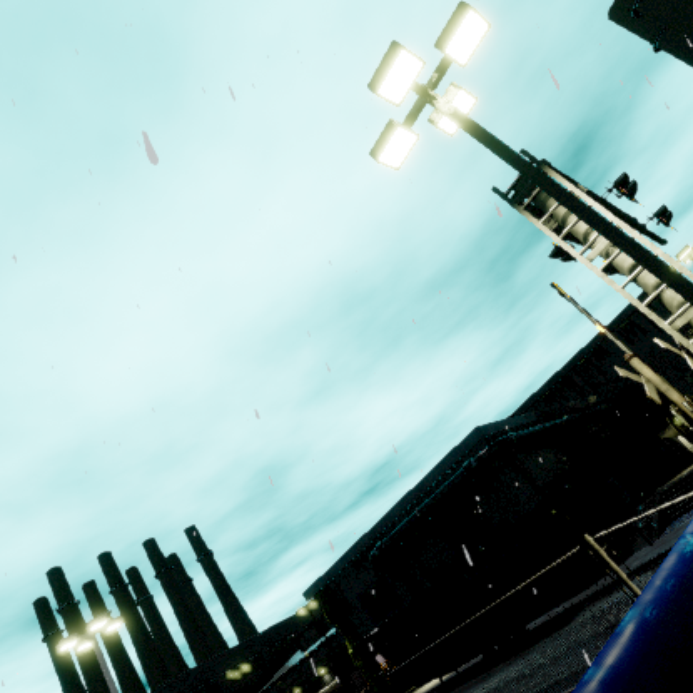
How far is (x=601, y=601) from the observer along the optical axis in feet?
81.9

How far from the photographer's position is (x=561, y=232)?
11.8m

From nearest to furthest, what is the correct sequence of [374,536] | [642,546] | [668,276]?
[668,276], [642,546], [374,536]

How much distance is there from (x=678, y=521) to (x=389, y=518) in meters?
17.0

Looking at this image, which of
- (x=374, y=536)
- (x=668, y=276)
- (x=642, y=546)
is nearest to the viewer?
(x=668, y=276)

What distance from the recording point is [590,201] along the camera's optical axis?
34.1 ft

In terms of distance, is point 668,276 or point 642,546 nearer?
point 668,276

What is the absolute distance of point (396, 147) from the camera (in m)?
9.90

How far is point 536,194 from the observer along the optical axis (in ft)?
36.2

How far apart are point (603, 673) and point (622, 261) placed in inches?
394

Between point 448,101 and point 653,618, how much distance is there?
9572 millimetres

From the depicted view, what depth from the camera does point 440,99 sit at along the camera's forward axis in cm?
934

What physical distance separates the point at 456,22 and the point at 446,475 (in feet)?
103

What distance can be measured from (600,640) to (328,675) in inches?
1826

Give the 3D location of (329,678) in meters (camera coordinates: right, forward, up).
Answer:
(-1.94, 55.00, -36.72)

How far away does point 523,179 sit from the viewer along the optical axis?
1145 centimetres

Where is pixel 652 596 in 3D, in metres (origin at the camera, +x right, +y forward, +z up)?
(1.12, 2.04, -0.94)

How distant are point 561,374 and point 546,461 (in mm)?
24163

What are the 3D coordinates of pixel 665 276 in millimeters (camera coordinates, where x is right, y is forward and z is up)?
(3926, 7408, 803)

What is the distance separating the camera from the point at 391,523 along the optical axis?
3858 centimetres

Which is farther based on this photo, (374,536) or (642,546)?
(374,536)

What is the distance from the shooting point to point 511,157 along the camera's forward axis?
862 centimetres

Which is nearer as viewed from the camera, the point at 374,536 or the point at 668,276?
the point at 668,276
